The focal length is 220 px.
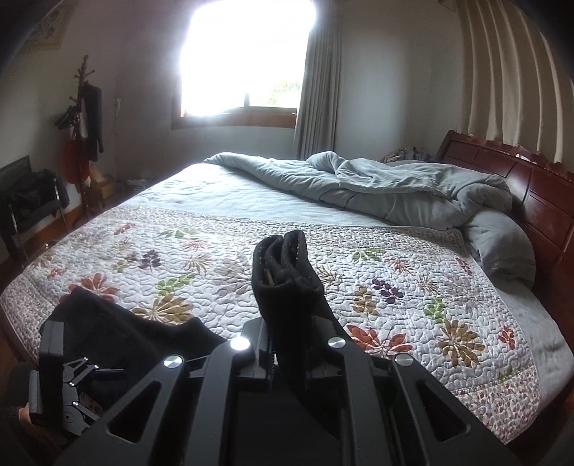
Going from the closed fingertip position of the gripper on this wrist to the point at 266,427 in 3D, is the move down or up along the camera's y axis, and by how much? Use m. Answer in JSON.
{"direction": "down", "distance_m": 0.203}

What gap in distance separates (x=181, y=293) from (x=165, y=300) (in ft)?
0.132

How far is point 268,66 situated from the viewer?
169.7 centimetres

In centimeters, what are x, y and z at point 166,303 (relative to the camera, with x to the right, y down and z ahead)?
(-24.7, 12.2, 39.5)

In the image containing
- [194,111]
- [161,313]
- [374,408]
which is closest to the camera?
[374,408]

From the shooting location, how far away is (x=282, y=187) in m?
1.176

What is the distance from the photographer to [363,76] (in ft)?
5.019

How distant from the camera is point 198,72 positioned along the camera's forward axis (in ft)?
5.542

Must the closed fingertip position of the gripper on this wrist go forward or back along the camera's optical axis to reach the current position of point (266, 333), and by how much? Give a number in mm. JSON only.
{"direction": "back", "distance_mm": 40}

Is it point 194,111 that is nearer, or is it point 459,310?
point 459,310

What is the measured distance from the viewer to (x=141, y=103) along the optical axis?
1.709 m

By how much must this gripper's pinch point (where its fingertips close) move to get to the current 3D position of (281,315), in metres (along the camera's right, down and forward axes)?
(-0.003, -0.007, -0.041)

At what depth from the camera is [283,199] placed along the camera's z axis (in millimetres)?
1074

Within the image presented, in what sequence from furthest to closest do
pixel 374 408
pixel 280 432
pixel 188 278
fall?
pixel 188 278
pixel 280 432
pixel 374 408

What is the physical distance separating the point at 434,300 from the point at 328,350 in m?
0.512

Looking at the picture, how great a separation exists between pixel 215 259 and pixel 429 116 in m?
2.413

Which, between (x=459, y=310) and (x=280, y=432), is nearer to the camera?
(x=280, y=432)

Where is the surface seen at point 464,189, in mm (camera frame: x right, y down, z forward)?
(772, -238, 707)

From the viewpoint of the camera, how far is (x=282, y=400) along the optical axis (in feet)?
0.823

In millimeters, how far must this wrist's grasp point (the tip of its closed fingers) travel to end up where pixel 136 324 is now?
336

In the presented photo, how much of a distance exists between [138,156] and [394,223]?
2.684 meters

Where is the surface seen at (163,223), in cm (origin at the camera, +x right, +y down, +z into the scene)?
(-46.0, -7.8, 72.6)

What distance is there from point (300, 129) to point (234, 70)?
102.8cm

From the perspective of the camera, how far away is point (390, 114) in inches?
67.16

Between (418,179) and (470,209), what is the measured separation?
0.268 meters

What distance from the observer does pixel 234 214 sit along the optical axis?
34.07 inches

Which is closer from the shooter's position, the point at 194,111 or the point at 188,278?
the point at 188,278
